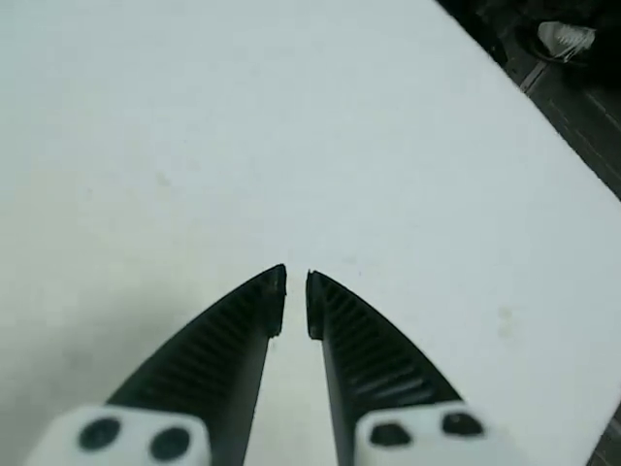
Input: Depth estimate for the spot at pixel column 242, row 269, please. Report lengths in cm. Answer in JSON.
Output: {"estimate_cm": 19.4}
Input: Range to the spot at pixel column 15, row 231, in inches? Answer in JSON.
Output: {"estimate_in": 6.7}
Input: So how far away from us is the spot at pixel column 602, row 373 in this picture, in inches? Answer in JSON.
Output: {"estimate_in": 9.3}
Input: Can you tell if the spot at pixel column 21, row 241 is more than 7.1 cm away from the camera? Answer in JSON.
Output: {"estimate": true}
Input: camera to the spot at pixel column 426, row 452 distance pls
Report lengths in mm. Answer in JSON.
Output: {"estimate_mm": 73}
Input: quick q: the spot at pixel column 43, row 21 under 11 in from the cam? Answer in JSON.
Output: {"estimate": true}
